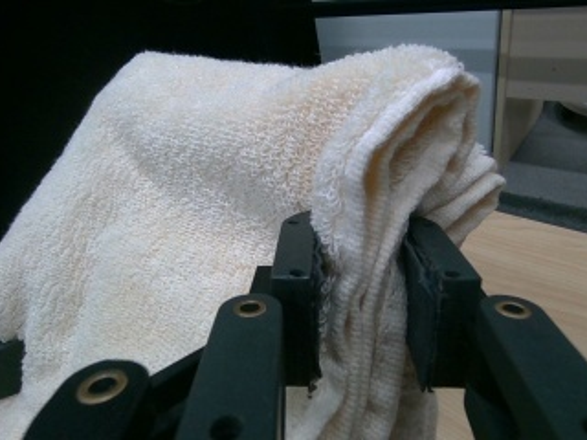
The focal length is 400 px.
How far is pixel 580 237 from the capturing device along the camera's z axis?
39.9 cm

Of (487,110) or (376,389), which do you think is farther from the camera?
(487,110)

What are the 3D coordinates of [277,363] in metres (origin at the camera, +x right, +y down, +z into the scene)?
(-0.002, 0.021, 0.057)

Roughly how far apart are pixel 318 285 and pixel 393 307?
0.064ft

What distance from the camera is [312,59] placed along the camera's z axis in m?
1.46

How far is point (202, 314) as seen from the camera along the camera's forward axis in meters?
0.11

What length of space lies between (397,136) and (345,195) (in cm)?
1.6

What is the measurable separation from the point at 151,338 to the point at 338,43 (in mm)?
1449

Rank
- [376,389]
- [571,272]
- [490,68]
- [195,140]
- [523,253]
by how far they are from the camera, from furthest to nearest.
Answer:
[490,68], [523,253], [571,272], [195,140], [376,389]

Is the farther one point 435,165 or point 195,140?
point 195,140

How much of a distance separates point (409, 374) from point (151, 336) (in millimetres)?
73

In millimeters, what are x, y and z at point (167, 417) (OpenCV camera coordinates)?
(-20, 31, 64)

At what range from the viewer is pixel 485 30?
45.72 inches

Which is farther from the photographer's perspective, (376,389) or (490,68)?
(490,68)

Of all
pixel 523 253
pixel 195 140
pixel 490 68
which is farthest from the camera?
pixel 490 68

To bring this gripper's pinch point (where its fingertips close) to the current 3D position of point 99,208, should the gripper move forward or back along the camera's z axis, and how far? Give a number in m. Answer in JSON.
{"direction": "forward", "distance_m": 0.030}

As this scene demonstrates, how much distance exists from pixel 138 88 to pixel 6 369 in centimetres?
10.5

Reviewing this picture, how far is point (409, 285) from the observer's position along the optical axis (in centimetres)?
8.6

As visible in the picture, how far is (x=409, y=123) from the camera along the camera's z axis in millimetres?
81

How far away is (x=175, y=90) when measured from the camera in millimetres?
131

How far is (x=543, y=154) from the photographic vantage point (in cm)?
146.2

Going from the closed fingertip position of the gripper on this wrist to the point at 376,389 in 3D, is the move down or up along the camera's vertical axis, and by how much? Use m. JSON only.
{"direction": "down", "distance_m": 0.029}

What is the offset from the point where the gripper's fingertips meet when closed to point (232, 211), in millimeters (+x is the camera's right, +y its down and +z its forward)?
(-34, -11, 3)

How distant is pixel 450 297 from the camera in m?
0.07

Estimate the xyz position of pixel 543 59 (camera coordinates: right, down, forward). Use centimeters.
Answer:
(74.0, -47.5, 112.1)

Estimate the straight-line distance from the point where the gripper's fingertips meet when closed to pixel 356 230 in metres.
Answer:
0.03
